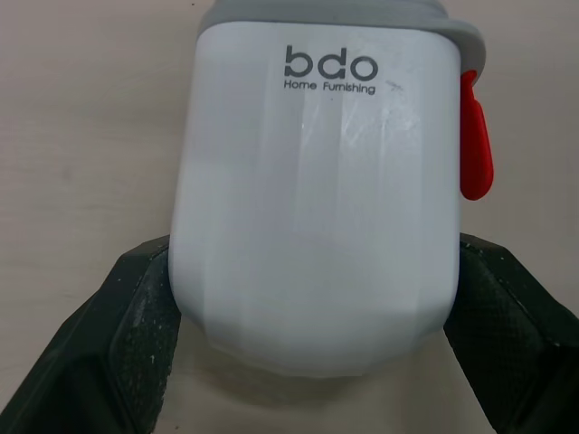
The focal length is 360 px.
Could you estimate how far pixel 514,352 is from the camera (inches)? about 2.4 inches
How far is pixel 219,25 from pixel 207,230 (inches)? about 1.8 inches
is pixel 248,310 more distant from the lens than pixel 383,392 no
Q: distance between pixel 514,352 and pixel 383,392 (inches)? about 1.4 inches
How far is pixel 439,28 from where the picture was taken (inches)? about 3.0 inches
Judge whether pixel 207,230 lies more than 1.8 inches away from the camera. yes
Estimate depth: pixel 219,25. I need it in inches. about 3.1 inches
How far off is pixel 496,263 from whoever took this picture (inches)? about 2.8 inches
